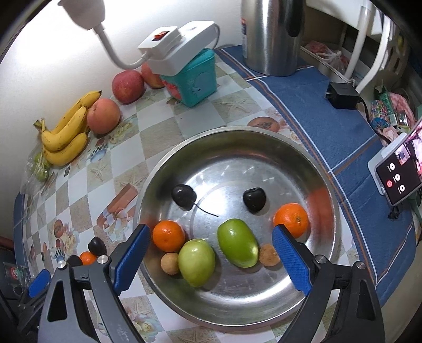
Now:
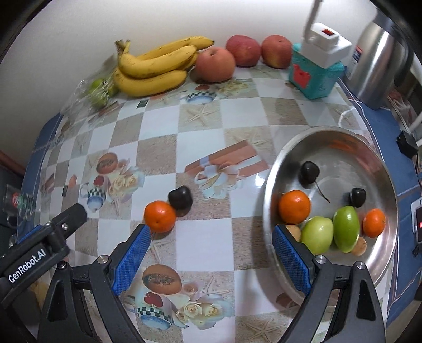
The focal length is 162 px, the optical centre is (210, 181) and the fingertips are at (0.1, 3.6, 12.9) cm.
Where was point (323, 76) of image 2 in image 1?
[187, 80]
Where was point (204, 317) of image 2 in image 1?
[145, 333]
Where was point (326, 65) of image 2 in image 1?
[176, 70]
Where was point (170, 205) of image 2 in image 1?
[92, 253]
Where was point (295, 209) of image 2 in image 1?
[160, 240]
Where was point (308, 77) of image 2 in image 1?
[176, 88]
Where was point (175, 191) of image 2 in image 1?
[89, 243]
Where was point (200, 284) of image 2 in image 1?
[131, 307]
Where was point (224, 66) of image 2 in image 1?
[105, 117]
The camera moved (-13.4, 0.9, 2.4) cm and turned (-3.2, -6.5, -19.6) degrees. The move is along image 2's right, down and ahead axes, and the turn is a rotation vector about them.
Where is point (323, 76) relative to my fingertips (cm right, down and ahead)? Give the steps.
Match in image 1: (187, 80)
Lens distortion: too large to triangulate
Estimated depth ≈ 16.3 cm
Right of the camera ≈ 17.5 cm
Down from the camera ≈ -16.1 cm
From the fingertips = (right, down, depth) - fingertips = (17.5, -16.1, 16.3) - (0.1, 3.6, 12.9) = (17.4, -19.7, 3.4) cm
Between the fingers? no
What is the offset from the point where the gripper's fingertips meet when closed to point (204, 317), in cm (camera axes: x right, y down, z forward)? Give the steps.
Match in image 1: (145, 333)
Lens distortion: too large to triangulate
Estimated depth ≈ 13.9 cm
Right of the camera ≈ -0.7 cm
Down from the camera ≈ 15.9 cm
From the fingertips = (right, down, depth) - fingertips = (-0.7, 15.9, 13.9) - (0.1, 3.6, 12.9) = (-0.8, 12.3, 1.0) cm
Between the fingers? no
